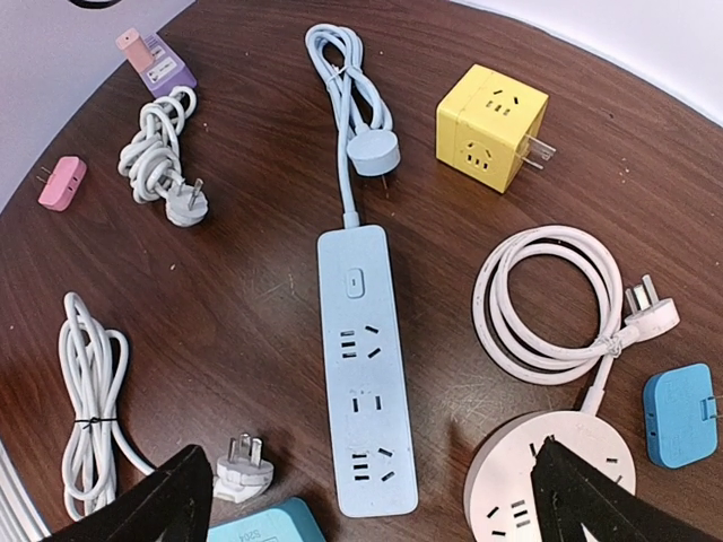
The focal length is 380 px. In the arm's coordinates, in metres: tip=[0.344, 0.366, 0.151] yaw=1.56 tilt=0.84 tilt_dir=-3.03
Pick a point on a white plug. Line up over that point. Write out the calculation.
White plug: at (243, 463)
Spot straight below the gripper: (401, 450)
Error right in the picture ≈ -0.096 m
Error up in the picture ≈ -0.012 m
Picture right, in the arm's axes = (cos(yaw), sin(yaw)) = (cos(1.56), sin(1.56)) = (0.011, 1.000)
Picture up, in the arm's axes = (-sin(yaw), cos(yaw)) = (-1.000, 0.011)
Move = error right × picture right + error up × picture up = -0.096 × (0.011, 1.000) + (-0.012) × (-1.000, 0.011) = (0.011, -0.096) m
Goal = tip + move = (0.344, 0.366) + (0.011, -0.096) = (0.355, 0.270) m
Length of the move = √(0.011² + (-0.096)²) = 0.097 m
Lined up before the move (within 0.02 m)? 0.097 ≥ 0.02, so no
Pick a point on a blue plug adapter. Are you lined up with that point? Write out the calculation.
Blue plug adapter: at (678, 416)
Spot straight below the gripper: (401, 450)
Error right in the picture ≈ 0.179 m
Error up in the picture ≈ -0.005 m (measured parallel to the ground, though from here the point appears above the landing spot)
Picture right, in the arm's axes = (cos(yaw), sin(yaw)) = (cos(1.56), sin(1.56)) = (0.011, 1.000)
Picture up, in the arm's axes = (-sin(yaw), cos(yaw)) = (-1.000, 0.011)
Move = error right × picture right + error up × picture up = 0.179 × (0.011, 1.000) + (-0.005) × (-1.000, 0.011) = (0.007, 0.179) m
Goal = tip + move = (0.344, 0.366) + (0.007, 0.179) = (0.351, 0.545) m
Length of the move = √(0.007² + 0.179²) = 0.179 m
Lined up (within 0.02 m)? 0.179 ≥ 0.02, so no
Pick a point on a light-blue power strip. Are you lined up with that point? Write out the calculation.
Light-blue power strip: at (364, 360)
Spot straight below the gripper: (401, 450)
Error right in the picture ≈ -0.020 m
Error up in the picture ≈ 0.051 m
Picture right, in the arm's axes = (cos(yaw), sin(yaw)) = (cos(1.56), sin(1.56)) = (0.011, 1.000)
Picture up, in the arm's axes = (-sin(yaw), cos(yaw)) = (-1.000, 0.011)
Move = error right × picture right + error up × picture up = -0.020 × (0.011, 1.000) + 0.051 × (-1.000, 0.011) = (-0.051, -0.019) m
Goal = tip + move = (0.344, 0.366) + (-0.051, -0.019) = (0.293, 0.347) m
Length of the move = √((-0.051)² + (-0.019)²) = 0.054 m
Lined up (within 0.02 m)? 0.054 ≥ 0.02, so no
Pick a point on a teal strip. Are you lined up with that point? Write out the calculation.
Teal strip: at (266, 522)
Spot straight below the gripper: (401, 450)
Error right in the picture ≈ -0.079 m
Error up in the picture ≈ -0.046 m
Picture right, in the arm's axes = (cos(yaw), sin(yaw)) = (cos(1.56), sin(1.56)) = (0.011, 1.000)
Picture up, in the arm's axes = (-sin(yaw), cos(yaw)) = (-1.000, 0.011)
Move = error right × picture right + error up × picture up = -0.079 × (0.011, 1.000) + (-0.046) × (-1.000, 0.011) = (0.045, -0.080) m
Goal = tip + move = (0.344, 0.366) + (0.045, -0.080) = (0.389, 0.286) m
Length of the move = √(0.045² + (-0.080)²) = 0.092 m
Lined up (within 0.02 m)? 0.092 ≥ 0.02, so no
